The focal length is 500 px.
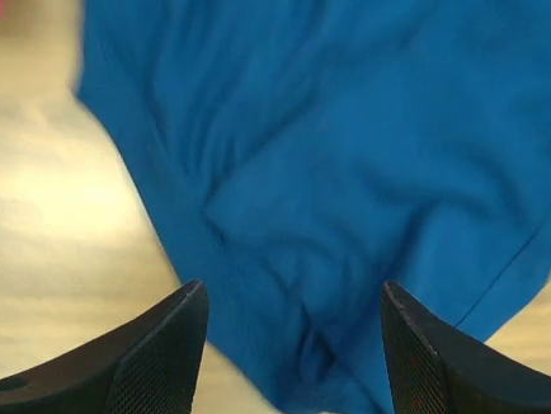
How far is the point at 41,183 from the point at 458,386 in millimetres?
221

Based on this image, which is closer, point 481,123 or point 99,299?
point 99,299

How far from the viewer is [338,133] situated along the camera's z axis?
267 mm

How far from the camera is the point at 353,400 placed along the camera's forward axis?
0.238 meters

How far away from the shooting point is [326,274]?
0.264 meters

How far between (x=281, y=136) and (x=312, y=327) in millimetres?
102

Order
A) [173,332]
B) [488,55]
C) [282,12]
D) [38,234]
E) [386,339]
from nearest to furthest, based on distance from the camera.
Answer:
[173,332] < [386,339] < [38,234] < [282,12] < [488,55]

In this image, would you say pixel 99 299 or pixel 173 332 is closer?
pixel 173 332

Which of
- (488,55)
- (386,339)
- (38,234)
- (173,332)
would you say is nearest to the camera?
(173,332)

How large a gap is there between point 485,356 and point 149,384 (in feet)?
0.209

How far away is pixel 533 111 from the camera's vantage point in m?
0.297

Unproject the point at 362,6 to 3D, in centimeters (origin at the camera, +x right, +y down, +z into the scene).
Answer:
(4.8, -10.9, 27.3)

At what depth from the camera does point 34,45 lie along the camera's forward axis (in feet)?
0.789

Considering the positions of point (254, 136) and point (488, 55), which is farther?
point (488, 55)

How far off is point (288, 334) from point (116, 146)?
0.420 feet

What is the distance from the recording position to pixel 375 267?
0.267 m

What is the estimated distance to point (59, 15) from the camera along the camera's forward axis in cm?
24.3

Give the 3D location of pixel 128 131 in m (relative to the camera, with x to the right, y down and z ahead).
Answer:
(-0.070, -0.036, 0.247)

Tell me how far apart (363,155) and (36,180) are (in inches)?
6.42

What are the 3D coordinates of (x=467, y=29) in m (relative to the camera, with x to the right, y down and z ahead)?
(0.112, -0.103, 0.286)

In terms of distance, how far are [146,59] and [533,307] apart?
0.875ft

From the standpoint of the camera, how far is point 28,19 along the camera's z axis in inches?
9.46

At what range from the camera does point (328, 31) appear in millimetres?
269
